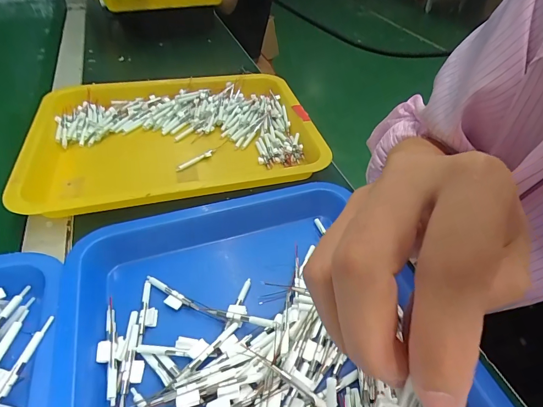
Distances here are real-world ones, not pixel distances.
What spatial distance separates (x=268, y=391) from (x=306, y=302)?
7.2cm

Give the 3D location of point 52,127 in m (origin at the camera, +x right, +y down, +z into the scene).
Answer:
(-0.266, -0.092, 0.452)

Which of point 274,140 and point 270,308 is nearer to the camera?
point 270,308

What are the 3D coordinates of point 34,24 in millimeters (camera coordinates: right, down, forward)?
(-617, -469, 973)

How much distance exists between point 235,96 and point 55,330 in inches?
14.78

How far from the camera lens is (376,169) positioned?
34.4 centimetres

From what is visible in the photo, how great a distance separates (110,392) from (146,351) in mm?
31

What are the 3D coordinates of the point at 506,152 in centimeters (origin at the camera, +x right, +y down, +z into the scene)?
(16.1, -3.5, 22.8)

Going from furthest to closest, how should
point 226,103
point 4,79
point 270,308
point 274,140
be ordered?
point 4,79 > point 226,103 > point 274,140 > point 270,308

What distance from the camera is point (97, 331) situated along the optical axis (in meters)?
0.278

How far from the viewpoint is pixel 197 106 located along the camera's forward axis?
1.665 ft

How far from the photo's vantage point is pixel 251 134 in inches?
18.74

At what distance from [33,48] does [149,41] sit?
0.449 meters

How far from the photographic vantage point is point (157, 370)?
25.6cm

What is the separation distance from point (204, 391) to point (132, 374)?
5.4cm

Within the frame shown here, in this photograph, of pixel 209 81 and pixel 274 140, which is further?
pixel 209 81

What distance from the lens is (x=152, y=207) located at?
390 mm

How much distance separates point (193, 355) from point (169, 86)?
16.15 inches

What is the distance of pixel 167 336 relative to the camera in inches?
11.09

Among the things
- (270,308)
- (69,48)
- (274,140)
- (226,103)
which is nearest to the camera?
(270,308)

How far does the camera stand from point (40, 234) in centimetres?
35.6

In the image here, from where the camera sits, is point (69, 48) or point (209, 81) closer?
point (209, 81)

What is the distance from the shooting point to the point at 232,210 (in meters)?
0.343
